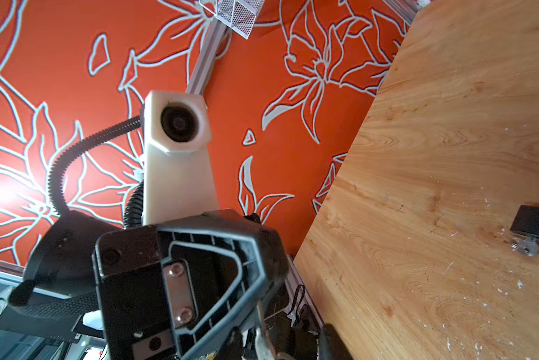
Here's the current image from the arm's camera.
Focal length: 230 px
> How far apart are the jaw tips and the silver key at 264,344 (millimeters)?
Close to 8 mm.
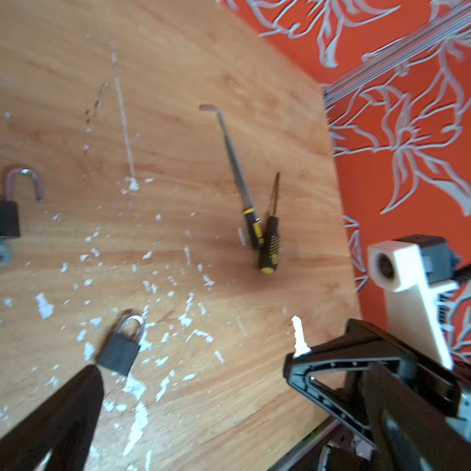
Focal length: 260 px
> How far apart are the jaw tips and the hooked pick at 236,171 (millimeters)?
Close to 356 mm.
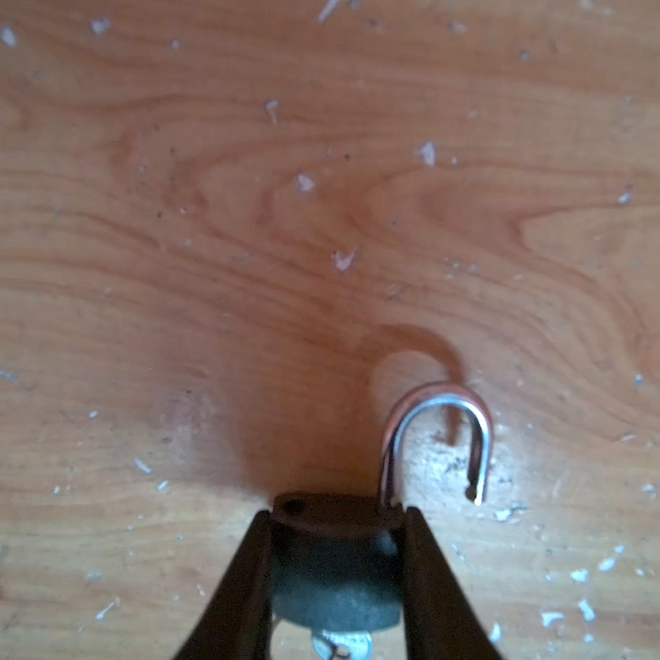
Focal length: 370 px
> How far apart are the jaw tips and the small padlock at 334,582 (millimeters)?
Close to 11 mm.
